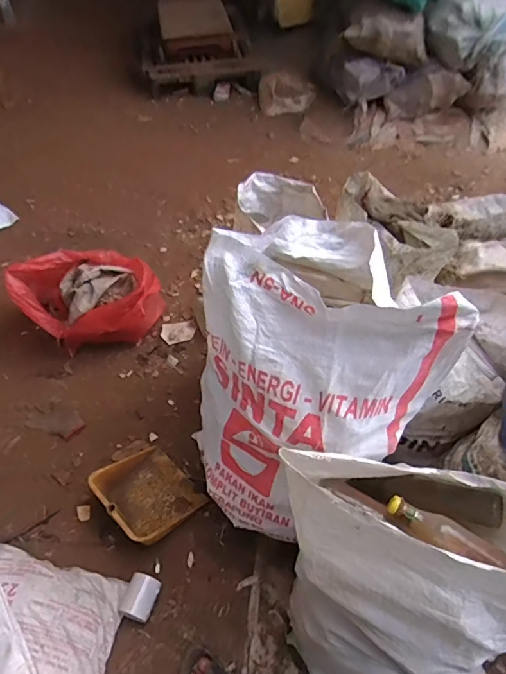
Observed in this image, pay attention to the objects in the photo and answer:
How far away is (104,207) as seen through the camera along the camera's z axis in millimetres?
2311

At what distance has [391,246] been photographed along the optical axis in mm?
1156

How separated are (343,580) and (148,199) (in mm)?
2098

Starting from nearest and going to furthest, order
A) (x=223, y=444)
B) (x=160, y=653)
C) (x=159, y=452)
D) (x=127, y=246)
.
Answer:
(x=223, y=444) < (x=160, y=653) < (x=159, y=452) < (x=127, y=246)

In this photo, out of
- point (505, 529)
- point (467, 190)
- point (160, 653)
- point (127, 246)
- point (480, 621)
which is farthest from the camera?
point (467, 190)

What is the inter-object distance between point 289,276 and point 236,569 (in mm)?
936

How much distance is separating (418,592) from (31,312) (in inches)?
59.56

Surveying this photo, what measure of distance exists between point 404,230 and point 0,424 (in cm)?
151.5

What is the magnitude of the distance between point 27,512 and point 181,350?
2.491 feet

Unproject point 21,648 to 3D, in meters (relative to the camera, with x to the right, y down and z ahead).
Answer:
(-0.529, 0.711, 1.038)

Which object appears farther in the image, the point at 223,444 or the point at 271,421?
the point at 223,444

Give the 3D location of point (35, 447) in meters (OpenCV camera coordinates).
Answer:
(-0.753, 0.381, 1.573)

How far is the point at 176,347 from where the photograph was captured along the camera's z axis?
1.829 m

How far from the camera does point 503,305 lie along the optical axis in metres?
1.125

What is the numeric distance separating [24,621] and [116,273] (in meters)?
1.187

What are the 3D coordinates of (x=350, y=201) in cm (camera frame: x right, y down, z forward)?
(26.7, -37.2, 124.5)

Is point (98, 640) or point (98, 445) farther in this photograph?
point (98, 445)

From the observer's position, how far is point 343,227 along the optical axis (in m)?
1.017

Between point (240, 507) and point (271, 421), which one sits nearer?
point (271, 421)

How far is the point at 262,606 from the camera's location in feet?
4.083

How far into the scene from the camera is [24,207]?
2.405 meters

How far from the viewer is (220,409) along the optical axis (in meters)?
1.009

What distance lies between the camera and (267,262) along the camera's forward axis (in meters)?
0.822
